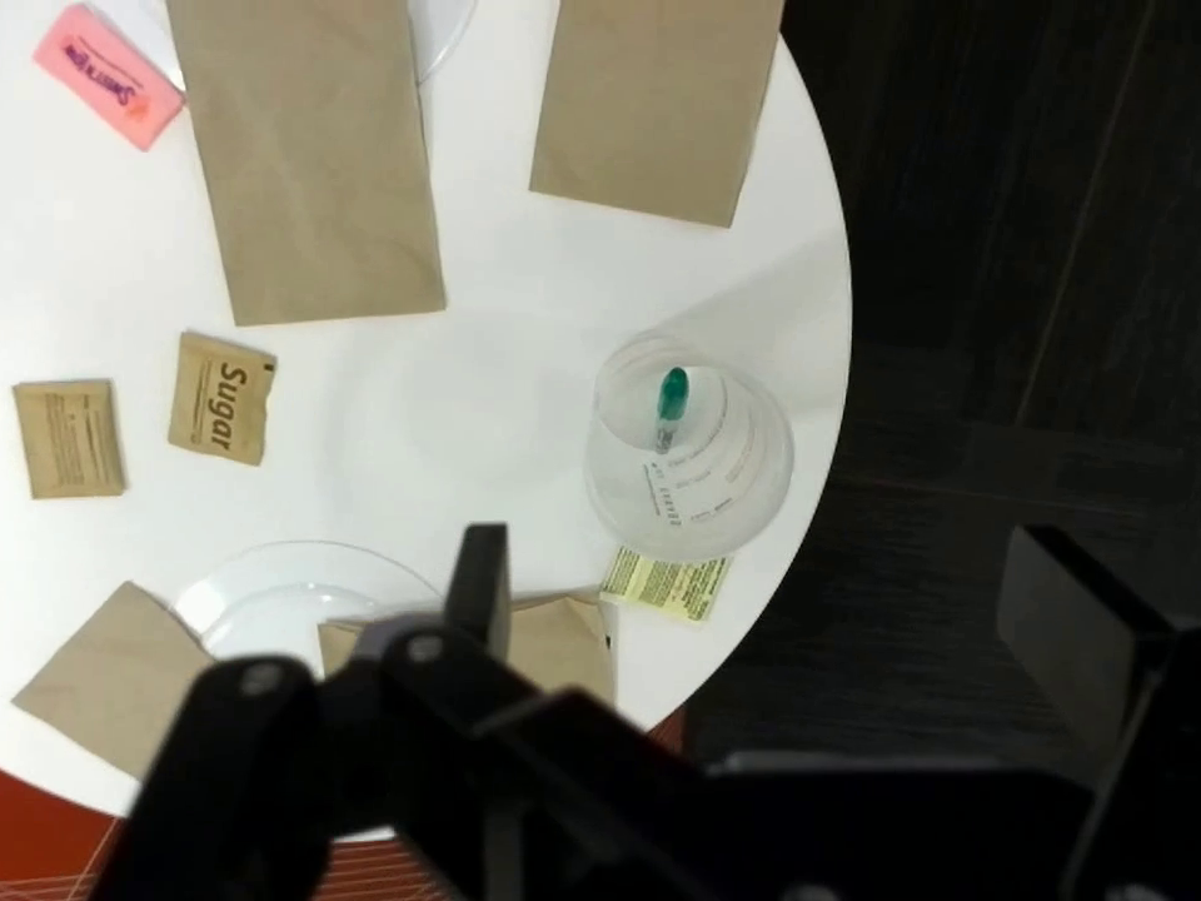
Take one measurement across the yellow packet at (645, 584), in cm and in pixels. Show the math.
True size ≈ 6.7 cm
Edge pixels: (604, 580), (718, 591)
Size in the image = √((718 − 604)² + (591 − 580)²) = 115 px
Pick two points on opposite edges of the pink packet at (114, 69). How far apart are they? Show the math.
True size ≈ 3.4 cm
Edge pixels: (87, 102), (134, 47)
Size in the image = √((134 − 87)² + (102 − 47)²) = 72 px
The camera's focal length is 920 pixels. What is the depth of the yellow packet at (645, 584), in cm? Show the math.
Distance = focal length × true size ÷ size in the image = 920 × 6.7 ÷ 115 = 53.6 cm
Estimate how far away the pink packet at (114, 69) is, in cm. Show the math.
Distance = focal length × true size ÷ size in the image = 920 × 3.4 ÷ 72 = 43.4 cm
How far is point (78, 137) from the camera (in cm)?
43.4
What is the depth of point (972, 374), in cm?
130.0
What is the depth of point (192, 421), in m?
0.480
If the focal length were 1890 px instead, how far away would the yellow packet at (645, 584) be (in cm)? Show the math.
Distance = focal length × true size ÷ size in the image = 1890 × 6.7 ÷ 115 = 110.1 cm
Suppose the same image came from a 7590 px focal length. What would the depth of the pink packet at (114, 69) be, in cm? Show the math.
Distance = focal length × true size ÷ size in the image = 7590 × 3.4 ÷ 72 = 358.4 cm
